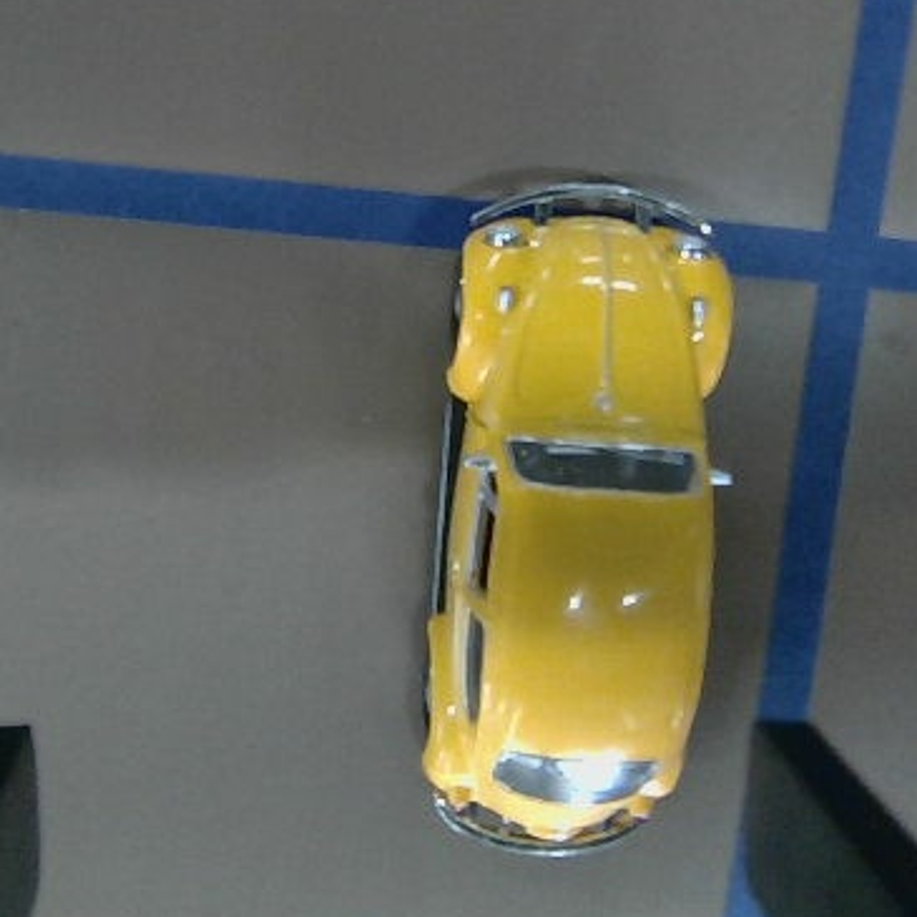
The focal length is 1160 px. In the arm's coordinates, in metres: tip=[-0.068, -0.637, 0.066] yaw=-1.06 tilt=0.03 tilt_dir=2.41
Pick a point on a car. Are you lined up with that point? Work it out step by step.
Car: pixel (571, 576)
Where the gripper would land: (379, 578)
Offset right in the picture ≈ 0.030 m
Offset up in the picture ≈ 0.014 m
Picture right, in the arm's axes = (cos(yaw), sin(yaw)) = (cos(-1.06), sin(-1.06)) = (0.489, -0.872)
Picture up, in the arm's axes = (-sin(yaw), cos(yaw)) = (0.872, 0.489)
Move = offset right × picture right + offset up × picture up = 0.030 × (0.489, -0.872) + 0.014 × (0.872, 0.489) = (0.027, -0.019) m
New position = tip + move = (-0.068, -0.637) + (0.027, -0.019) = (-0.041, -0.656) m
Distance to move = √(0.027² + (-0.019)²) = 0.033 m
Lined up (within 0.02 m)? 0.033 ≥ 0.02, so no
